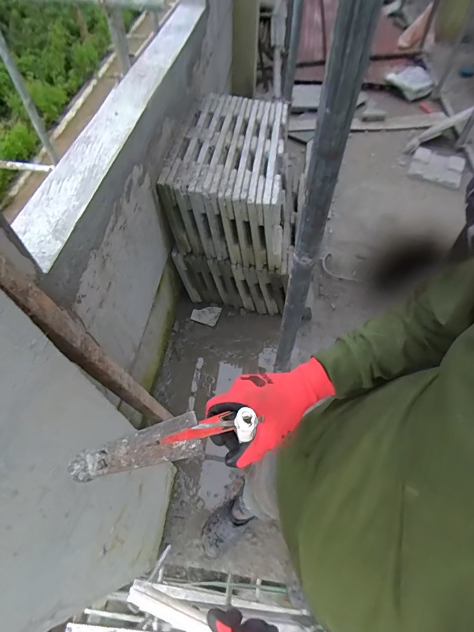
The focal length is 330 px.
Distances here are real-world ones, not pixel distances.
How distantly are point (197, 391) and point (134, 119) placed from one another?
1.083 metres

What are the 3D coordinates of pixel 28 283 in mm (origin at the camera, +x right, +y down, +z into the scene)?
(-291, -46, 455)

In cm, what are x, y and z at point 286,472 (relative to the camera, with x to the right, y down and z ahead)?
(7.0, 22.1, 46.0)

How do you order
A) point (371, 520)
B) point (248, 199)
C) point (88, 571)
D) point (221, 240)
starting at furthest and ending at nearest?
1. point (221, 240)
2. point (248, 199)
3. point (88, 571)
4. point (371, 520)

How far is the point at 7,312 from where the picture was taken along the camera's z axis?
305 millimetres

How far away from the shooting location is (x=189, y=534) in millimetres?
1176

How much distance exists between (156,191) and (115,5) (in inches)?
52.02

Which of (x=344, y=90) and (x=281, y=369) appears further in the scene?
(x=281, y=369)

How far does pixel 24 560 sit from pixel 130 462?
0.277 m

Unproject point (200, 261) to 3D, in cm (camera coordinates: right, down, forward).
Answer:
(-16.7, -25.0, 150.7)

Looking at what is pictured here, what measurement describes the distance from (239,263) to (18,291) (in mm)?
1090

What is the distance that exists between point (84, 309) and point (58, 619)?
1.850ft

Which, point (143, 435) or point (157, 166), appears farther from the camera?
point (157, 166)

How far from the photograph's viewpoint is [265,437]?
0.367 m

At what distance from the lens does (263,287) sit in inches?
61.19

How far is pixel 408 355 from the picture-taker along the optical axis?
0.385 metres

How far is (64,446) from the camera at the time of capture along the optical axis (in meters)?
0.415

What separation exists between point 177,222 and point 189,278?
32.7cm

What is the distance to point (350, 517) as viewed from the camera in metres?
0.292

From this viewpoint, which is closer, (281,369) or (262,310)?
(281,369)

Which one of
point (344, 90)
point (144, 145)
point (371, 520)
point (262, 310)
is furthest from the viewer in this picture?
point (262, 310)

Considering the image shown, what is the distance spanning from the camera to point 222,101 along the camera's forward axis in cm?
164.1

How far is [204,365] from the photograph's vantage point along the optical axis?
1556 mm
